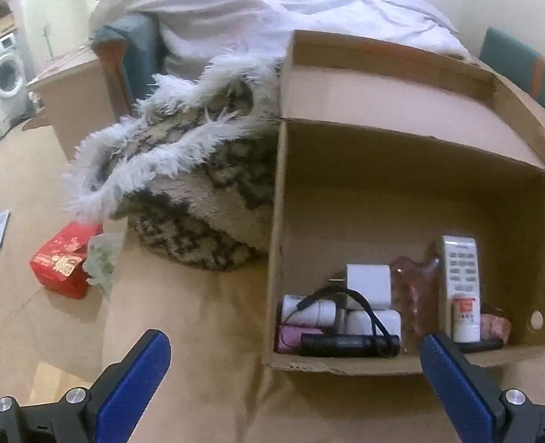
**Question:** Check whether the distance from the camera to pixel (503, 357) exceeds 70 mm.
**Answer:** Yes

**Question:** Please give distance of pixel (503, 357) from pixel (274, 257). Tell me briefly.
**Answer:** The distance separating pixel (503, 357) and pixel (274, 257) is roughly 200 mm.

**Question:** What's the depth to pixel (274, 257)? Tell me briefly.
**Answer:** Along the camera's viewing axis, pixel (274, 257) is 187 mm out.

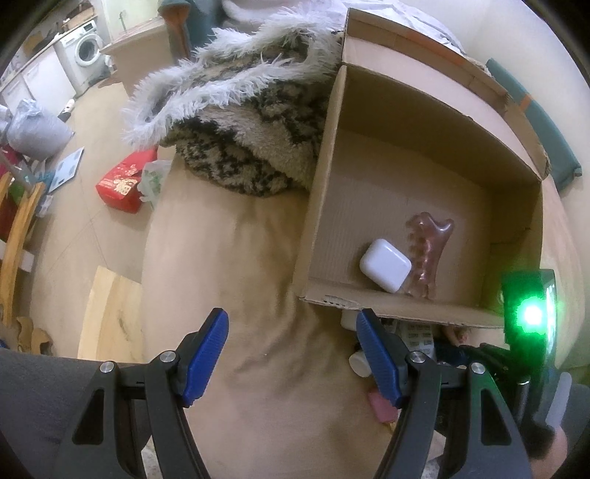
**Question:** Check whether the distance from the camera to pixel (390, 183) exceeds 450 mm.
**Answer:** No

**Question:** Please give distance of pixel (306, 126) from pixel (390, 183). Tell me briefly.
**Answer:** The distance separating pixel (306, 126) and pixel (390, 183) is roughly 113 mm.

**Question:** What's the depth to pixel (263, 94)? Tell me briefly.
**Answer:** Along the camera's viewing axis, pixel (263, 94) is 187 mm out.

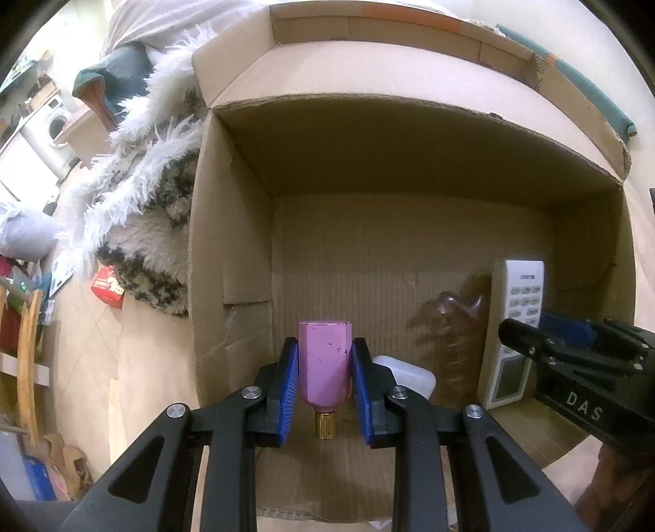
**Question:** Check whether the distance from the camera to pixel (431, 188) exceeds 200 mm.
**Answer:** No

**Question:** Please give distance of pixel (431, 188) from pixel (228, 346). Tell me briefly.
**Answer:** The distance separating pixel (431, 188) and pixel (228, 346) is roughly 161 mm.

**Question:** What's the depth to pixel (264, 490)? Tell me briefly.
**Answer:** Along the camera's viewing axis, pixel (264, 490) is 137 mm out.

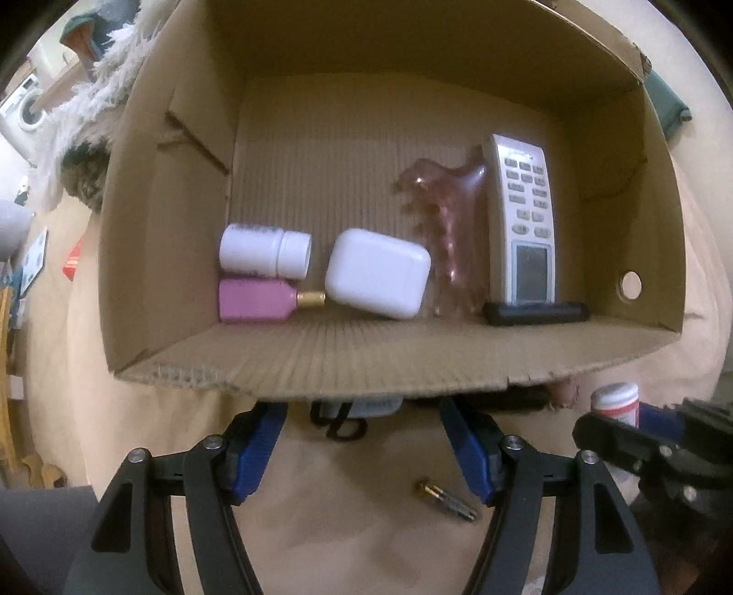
**Question:** Check whether the distance from the camera to pixel (194, 294) exceeds 70 mm.
**Answer:** Yes

**Question:** Please give distance of pixel (582, 271) from pixel (460, 143). Tell me briefly.
**Answer:** The distance separating pixel (582, 271) and pixel (460, 143) is roughly 136 mm.

**Question:** What's the depth to pixel (461, 355)? Tell me briefly.
**Answer:** Along the camera's viewing axis, pixel (461, 355) is 93 mm out.

